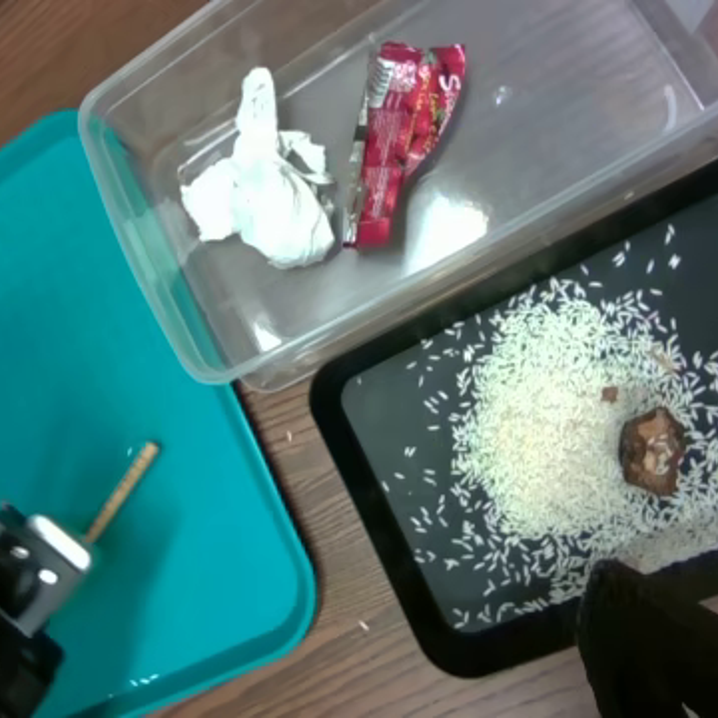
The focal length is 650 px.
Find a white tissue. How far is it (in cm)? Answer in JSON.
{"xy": [248, 198], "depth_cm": 39.4}
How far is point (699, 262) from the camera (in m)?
0.345
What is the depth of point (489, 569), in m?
0.372
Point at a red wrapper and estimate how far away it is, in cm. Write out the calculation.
Position in the image: (417, 76)
Edges: (356, 135), (430, 152)
Size in pixels = sqrt((430 - 356)^2 + (152 - 135)^2) = 76 px
Physical size: about 4.4 cm
Depth = focal length * physical size / size in pixels = 650 * 4.4 / 76 = 37.6 cm
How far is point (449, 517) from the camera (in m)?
0.381
